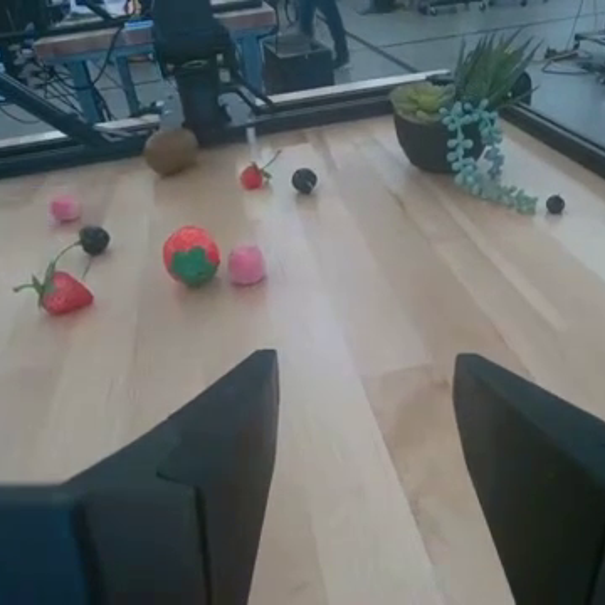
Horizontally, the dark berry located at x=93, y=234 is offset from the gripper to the left.
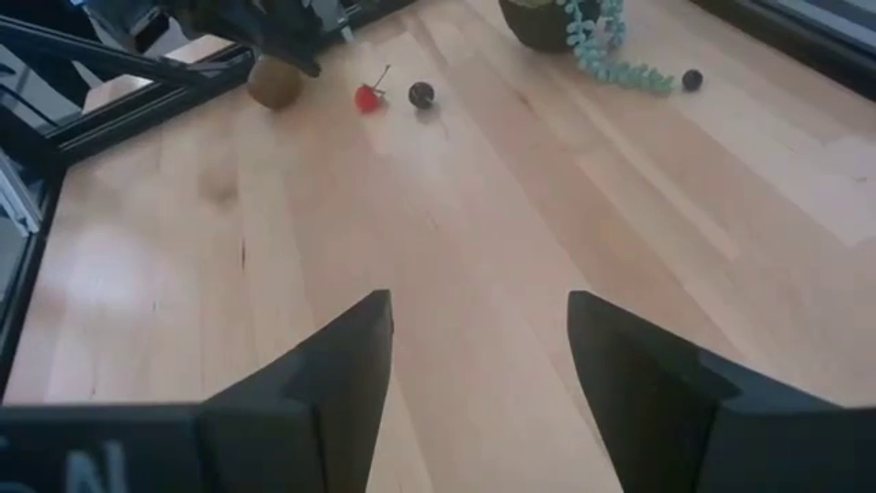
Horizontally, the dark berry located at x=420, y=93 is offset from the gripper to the left.
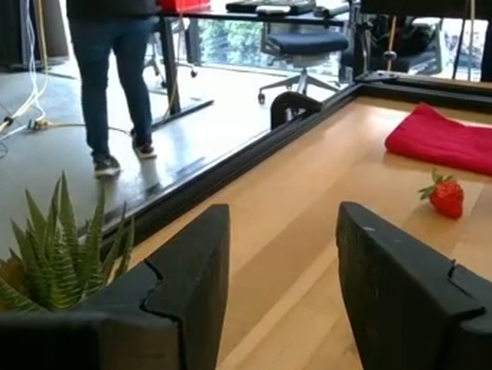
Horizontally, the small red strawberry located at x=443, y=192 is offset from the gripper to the right.
